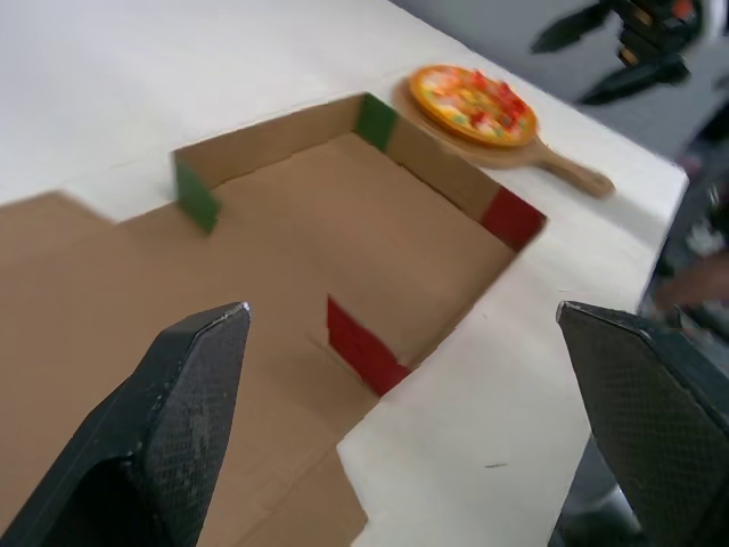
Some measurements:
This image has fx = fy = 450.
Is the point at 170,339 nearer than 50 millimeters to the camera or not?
Nope.
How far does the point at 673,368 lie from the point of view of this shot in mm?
66
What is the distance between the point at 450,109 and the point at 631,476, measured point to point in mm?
498
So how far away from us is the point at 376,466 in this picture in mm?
254
